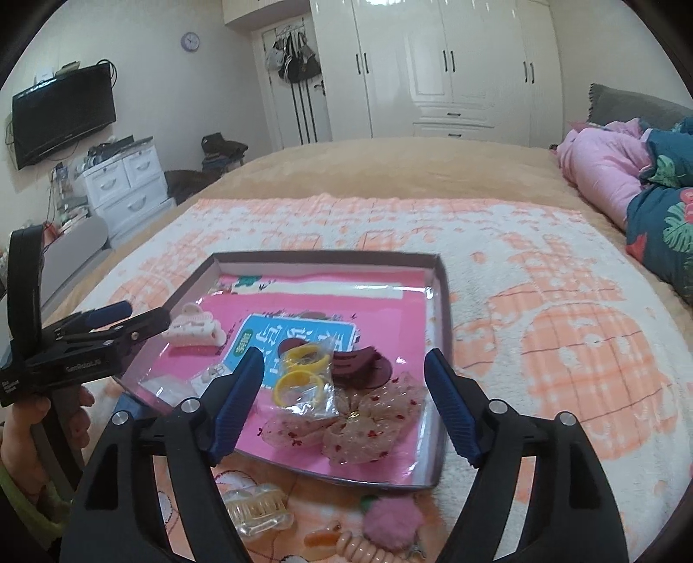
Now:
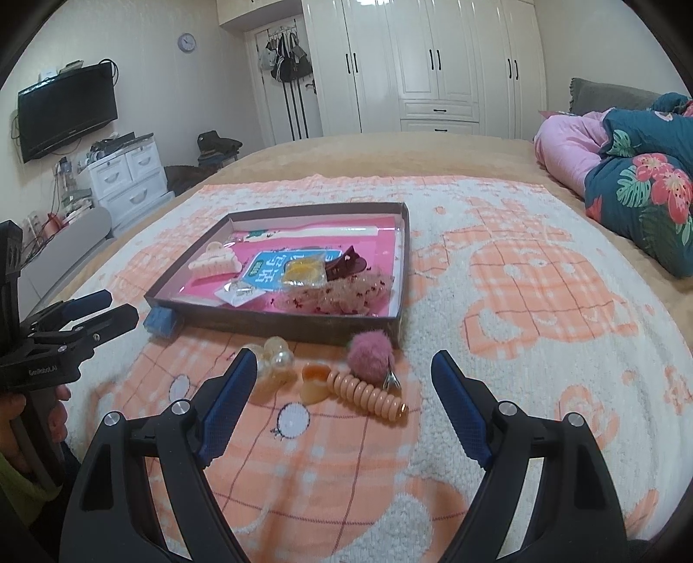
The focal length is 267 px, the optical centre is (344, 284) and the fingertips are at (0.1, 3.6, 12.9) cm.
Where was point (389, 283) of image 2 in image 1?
[421, 397]
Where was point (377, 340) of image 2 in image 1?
[404, 515]
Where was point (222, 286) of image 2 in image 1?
[200, 371]
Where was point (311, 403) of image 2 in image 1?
[316, 559]
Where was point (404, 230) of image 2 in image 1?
[439, 296]
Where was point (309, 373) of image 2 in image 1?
[312, 542]
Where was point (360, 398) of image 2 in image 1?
out of view
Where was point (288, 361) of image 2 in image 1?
[286, 521]
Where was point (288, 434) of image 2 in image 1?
out of view
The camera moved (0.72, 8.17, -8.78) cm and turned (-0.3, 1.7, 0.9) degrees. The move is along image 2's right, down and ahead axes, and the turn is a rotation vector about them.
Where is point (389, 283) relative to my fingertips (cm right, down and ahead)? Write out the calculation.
Match in image 1: (421, 397)
Lens distortion: too large to triangulate
Depth: about 26.3 cm
Right of the camera = (x - centre x) * depth / focal length = (389 - 344) * 26.3 / 267 = 4.4 cm
Down from the camera = (y - centre y) * depth / focal length = (283 - 284) * 26.3 / 267 = -0.1 cm
From the fingertips = (right, down, depth) - fingertips = (4.4, -0.1, 26.3) - (0.1, 3.6, 12.9) = (4.3, -3.7, 13.4) cm
Would the fingertips close on that exact spot? no
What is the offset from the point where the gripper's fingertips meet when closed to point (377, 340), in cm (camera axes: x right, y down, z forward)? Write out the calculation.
Match in image 1: (404, 515)
Lens distortion: too large to triangulate
Depth: about 18.9 cm
Right of the camera = (x - centre x) * depth / focal length = (377 - 344) * 18.9 / 267 = 2.3 cm
Down from the camera = (y - centre y) * depth / focal length = (340 - 284) * 18.9 / 267 = 4.0 cm
From the fingertips = (right, down, depth) - fingertips = (2.3, 4.0, 18.9) - (0.1, 3.6, 12.9) = (2.2, 0.4, 6.0) cm
Would the fingertips close on that exact spot? no
